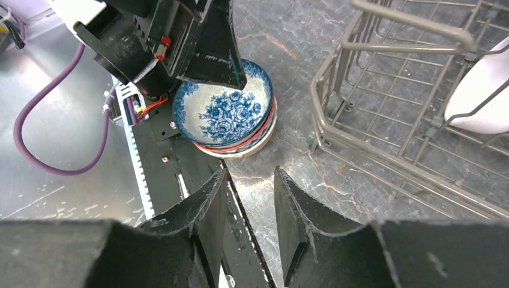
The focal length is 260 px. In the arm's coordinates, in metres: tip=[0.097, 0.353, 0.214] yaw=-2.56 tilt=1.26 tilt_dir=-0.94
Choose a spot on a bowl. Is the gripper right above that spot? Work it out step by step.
Bowl: pixel (219, 112)
Where the gripper would land: (278, 212)
Error right in the picture ≈ -0.068 m
Error up in the picture ≈ 0.122 m
Picture right, in the arm's axes = (cos(yaw), sin(yaw)) = (cos(-2.56), sin(-2.56)) = (-0.836, -0.549)
Picture up, in the arm's axes = (-sin(yaw), cos(yaw)) = (0.549, -0.836)
Move = error right × picture right + error up × picture up = -0.068 × (-0.836, -0.549) + 0.122 × (0.549, -0.836) = (0.124, -0.065) m
Goal = tip + move = (0.097, 0.353) + (0.124, -0.065) = (0.221, 0.288) m
Length of the move = √(0.124² + (-0.065)²) = 0.140 m
Lined up (within 0.02 m)? 0.140 ≥ 0.02, so no
